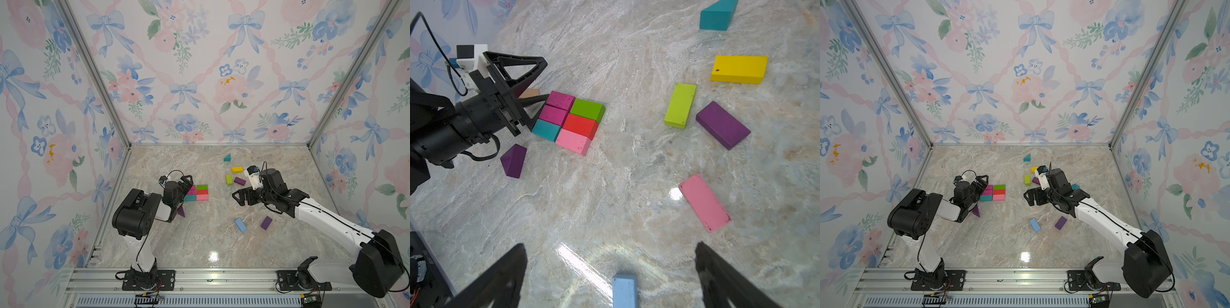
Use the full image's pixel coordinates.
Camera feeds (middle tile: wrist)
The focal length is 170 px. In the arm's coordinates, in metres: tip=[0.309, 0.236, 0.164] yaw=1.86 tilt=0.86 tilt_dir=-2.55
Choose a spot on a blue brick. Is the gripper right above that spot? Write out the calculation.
Blue brick: at (624, 290)
Going straight down, the gripper lands at: (651, 233)
Gap right in the image ≈ -0.034 m
Gap up in the image ≈ -0.058 m
Image right, in the arm's axes = (cos(yaw), sin(yaw)) = (cos(1.86), sin(1.86)) = (-0.285, 0.958)
Image up, in the arm's axes = (-sin(yaw), cos(yaw)) = (-0.958, -0.285)
Move = gap right × image right + gap up × image up = -0.034 × (-0.285, 0.958) + (-0.058) × (-0.958, -0.285) = (0.065, -0.016) m
Target = tip + move = (0.309, 0.236) + (0.065, -0.016) = (0.374, 0.220) m
Distance to move = √(0.065² + (-0.016)²) = 0.067 m
Lined up (within 0.02 m)? 0.067 ≥ 0.02, so no
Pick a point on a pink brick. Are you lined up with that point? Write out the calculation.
Pink brick: at (705, 202)
Going straight down, the gripper lands at: (651, 233)
Gap right in the image ≈ 0.068 m
Gap up in the image ≈ 0.036 m
Image right, in the arm's axes = (cos(yaw), sin(yaw)) = (cos(1.86), sin(1.86)) = (-0.285, 0.958)
Image up, in the arm's axes = (-sin(yaw), cos(yaw)) = (-0.958, -0.285)
Move = gap right × image right + gap up × image up = 0.068 × (-0.285, 0.958) + 0.036 × (-0.958, -0.285) = (-0.054, 0.055) m
Target = tip + move = (0.309, 0.236) + (-0.054, 0.055) = (0.255, 0.291) m
Distance to move = √((-0.054)² + 0.055²) = 0.077 m
Lined up (within 0.02 m)? 0.077 ≥ 0.02, so no
